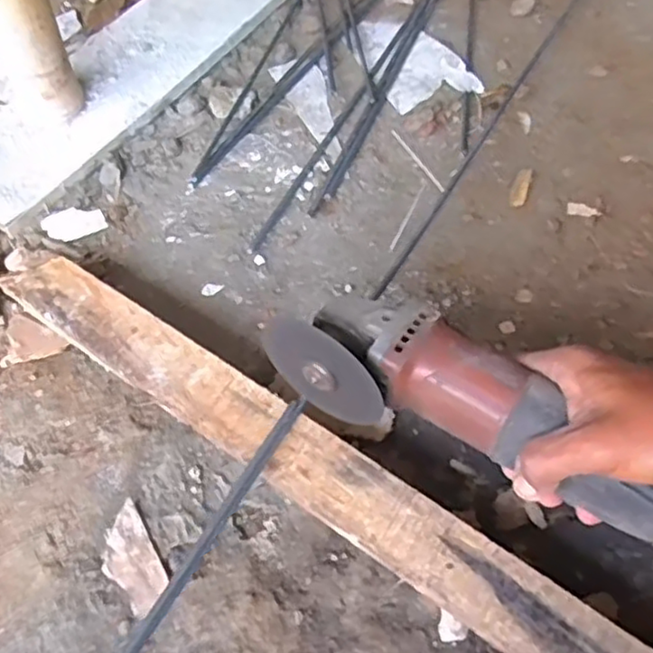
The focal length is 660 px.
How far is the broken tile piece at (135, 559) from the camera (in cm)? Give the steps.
Edge pixels: (127, 498), (140, 619)
True span ≈ 9.3 cm
Span in pixels = √((140 − 127)² + (619 − 498)²) = 122 px
Distance from the camera = focal length × true span / span in pixels = 660 × 9.3 / 122 = 50.3 cm
